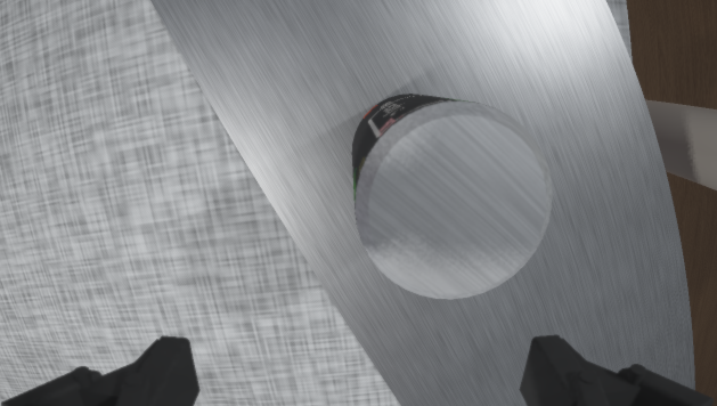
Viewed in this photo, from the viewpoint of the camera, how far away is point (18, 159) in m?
0.247

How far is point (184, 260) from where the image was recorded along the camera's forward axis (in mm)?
269

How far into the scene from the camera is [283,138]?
9.81 inches

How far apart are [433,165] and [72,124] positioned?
0.240 metres

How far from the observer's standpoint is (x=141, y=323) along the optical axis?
0.281 m

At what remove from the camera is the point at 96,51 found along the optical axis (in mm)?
232

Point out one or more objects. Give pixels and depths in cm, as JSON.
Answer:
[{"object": "can", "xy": [448, 194], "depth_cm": 13.4}]

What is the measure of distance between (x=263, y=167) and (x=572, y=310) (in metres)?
0.231

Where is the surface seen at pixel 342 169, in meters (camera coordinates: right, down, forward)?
(-0.009, -0.019, 0.255)

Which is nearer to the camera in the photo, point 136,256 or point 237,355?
point 136,256

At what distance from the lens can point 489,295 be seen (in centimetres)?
27.8

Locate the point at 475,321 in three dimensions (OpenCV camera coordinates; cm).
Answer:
(7.9, 7.8, 28.3)

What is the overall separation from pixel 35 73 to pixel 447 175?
10.77 inches

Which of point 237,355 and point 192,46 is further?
point 237,355

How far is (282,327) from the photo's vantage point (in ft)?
0.929

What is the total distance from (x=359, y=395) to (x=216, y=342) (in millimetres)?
109

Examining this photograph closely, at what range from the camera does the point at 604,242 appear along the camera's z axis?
0.887 ft
